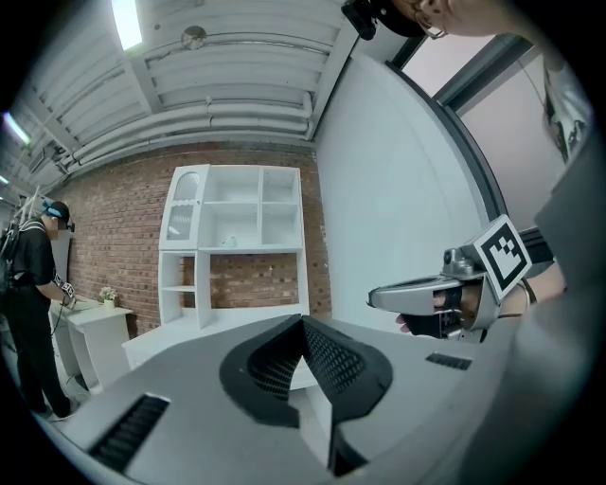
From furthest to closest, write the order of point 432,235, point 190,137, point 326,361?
point 190,137 → point 432,235 → point 326,361

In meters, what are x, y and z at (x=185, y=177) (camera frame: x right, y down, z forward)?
(-0.874, -0.483, 0.824)

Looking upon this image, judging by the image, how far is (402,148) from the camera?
1.713ft

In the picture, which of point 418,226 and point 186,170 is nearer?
point 418,226

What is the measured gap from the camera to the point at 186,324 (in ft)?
2.39

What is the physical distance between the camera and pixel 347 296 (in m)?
1.00

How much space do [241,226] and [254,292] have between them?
54.6 centimetres

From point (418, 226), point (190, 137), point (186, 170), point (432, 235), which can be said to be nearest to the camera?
point (432, 235)

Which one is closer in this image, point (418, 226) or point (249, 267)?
point (418, 226)

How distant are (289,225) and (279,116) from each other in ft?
3.65

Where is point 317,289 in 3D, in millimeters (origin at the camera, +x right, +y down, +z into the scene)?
(126, 415, 1232)

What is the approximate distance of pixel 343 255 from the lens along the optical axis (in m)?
1.08

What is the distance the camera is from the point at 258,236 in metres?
0.90

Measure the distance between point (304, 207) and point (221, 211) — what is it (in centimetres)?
74.0

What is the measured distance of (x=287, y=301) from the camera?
3.812 feet

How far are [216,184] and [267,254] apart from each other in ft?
2.46

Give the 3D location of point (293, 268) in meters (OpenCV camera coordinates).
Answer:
(-0.090, 0.224, 1.229)

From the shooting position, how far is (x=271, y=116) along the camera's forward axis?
3.657 feet

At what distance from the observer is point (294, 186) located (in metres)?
1.11

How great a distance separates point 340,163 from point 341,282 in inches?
38.13

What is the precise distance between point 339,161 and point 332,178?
16.2cm

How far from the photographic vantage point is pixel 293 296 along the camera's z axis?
3.885 feet
